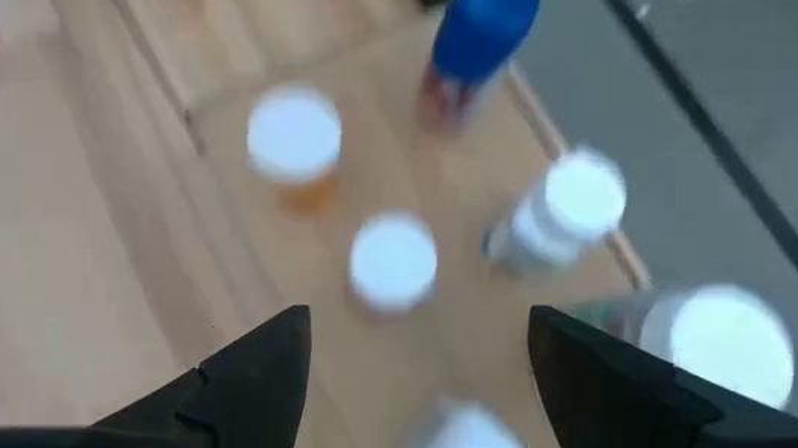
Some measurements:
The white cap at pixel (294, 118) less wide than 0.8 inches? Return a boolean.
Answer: False
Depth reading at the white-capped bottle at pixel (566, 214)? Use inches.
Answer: 8.6 inches
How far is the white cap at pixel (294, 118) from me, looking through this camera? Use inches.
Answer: 9.3 inches
